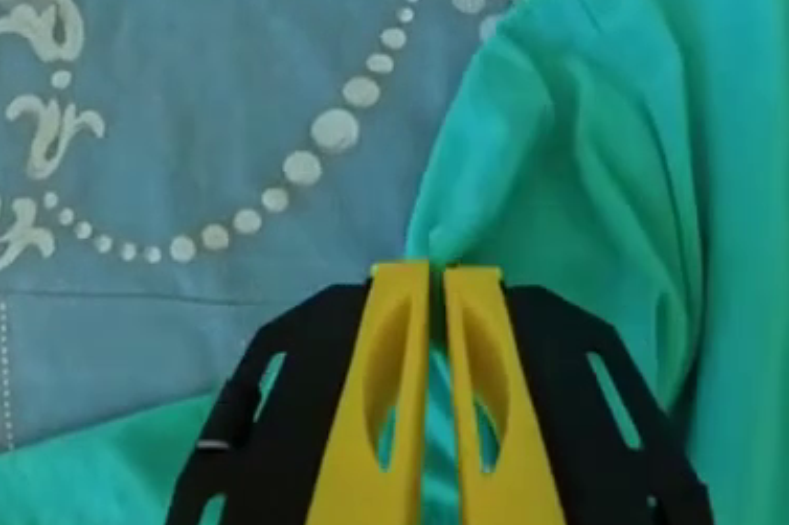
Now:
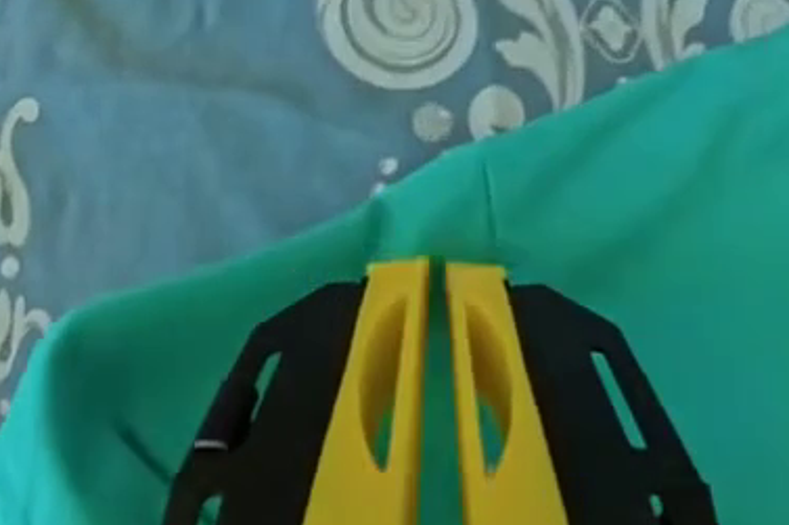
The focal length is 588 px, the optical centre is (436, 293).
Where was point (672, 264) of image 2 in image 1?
[644, 77]
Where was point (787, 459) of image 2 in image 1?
[745, 236]
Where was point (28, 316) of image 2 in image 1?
[78, 118]
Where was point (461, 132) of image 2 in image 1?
out of view
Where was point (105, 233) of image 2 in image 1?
[161, 44]
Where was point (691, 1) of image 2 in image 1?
out of view
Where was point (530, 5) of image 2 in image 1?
out of view
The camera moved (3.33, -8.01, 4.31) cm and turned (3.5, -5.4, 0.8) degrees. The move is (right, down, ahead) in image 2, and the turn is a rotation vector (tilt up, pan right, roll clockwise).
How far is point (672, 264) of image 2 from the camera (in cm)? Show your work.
Match in image 1: (644, 77)
Lens distortion: too large to triangulate
Estimated depth ≈ 22.0 cm
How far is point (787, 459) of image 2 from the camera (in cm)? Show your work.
Match in image 1: (745, 236)
Lens distortion: too large to triangulate
Estimated depth ≈ 20.4 cm
